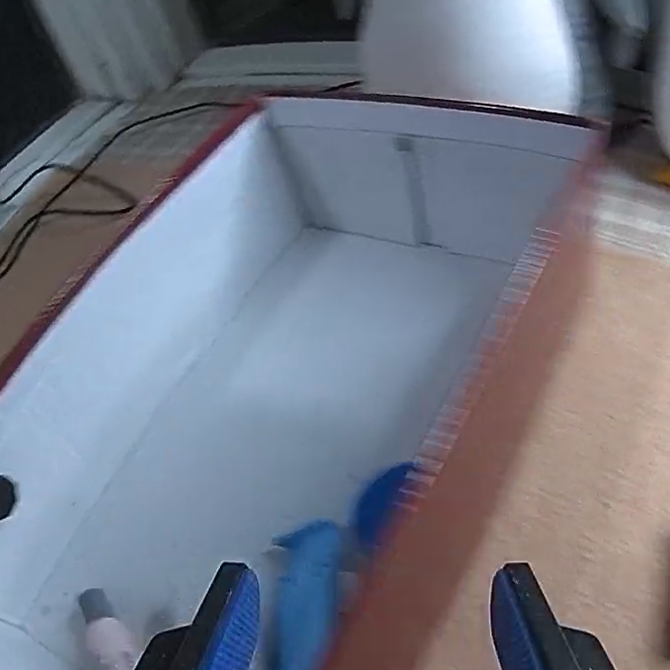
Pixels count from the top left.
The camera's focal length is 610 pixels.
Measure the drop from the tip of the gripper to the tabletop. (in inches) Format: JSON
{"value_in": 4.5}
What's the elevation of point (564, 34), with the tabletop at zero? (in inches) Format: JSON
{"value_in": 3.7}
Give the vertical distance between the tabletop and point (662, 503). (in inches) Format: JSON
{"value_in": 0.0}
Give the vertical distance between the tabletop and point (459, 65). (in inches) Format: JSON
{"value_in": 3.2}
